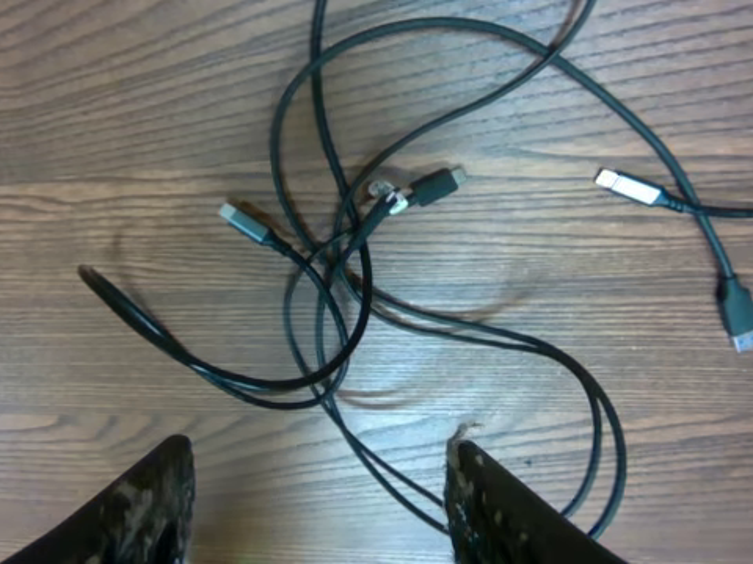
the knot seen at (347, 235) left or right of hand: right
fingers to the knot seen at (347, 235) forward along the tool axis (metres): 0.194
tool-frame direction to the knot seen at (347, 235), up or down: down
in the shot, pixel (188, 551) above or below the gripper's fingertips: below
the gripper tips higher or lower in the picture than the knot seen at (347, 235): lower
